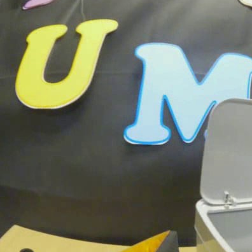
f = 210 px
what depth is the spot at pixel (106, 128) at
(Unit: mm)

611 mm.

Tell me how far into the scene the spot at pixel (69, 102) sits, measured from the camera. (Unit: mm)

629 mm.

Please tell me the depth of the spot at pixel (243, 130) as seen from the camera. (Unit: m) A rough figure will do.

0.31 m.

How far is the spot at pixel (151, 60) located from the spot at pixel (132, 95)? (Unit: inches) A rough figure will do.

5 in.

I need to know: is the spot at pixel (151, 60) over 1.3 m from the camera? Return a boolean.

False

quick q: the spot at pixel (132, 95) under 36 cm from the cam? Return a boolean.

False

